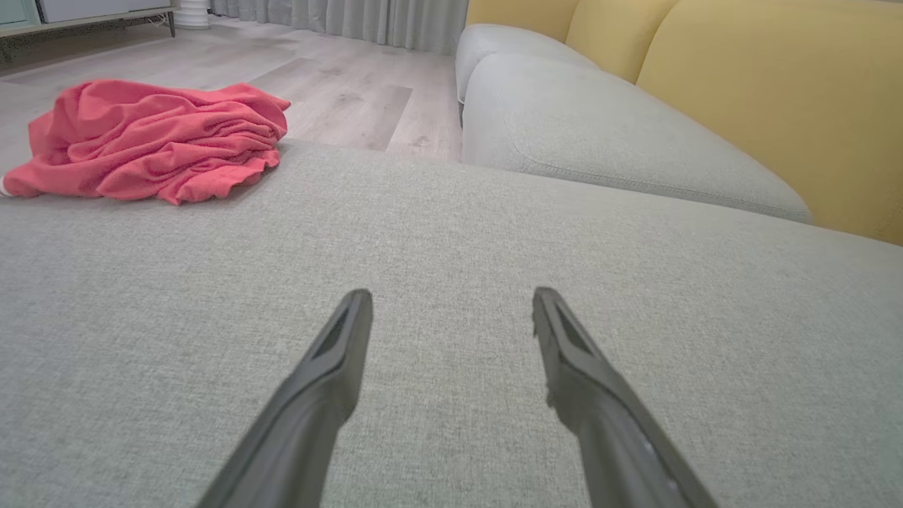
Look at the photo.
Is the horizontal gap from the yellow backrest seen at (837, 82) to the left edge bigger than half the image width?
Yes.
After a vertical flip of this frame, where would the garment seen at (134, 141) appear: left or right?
Left.
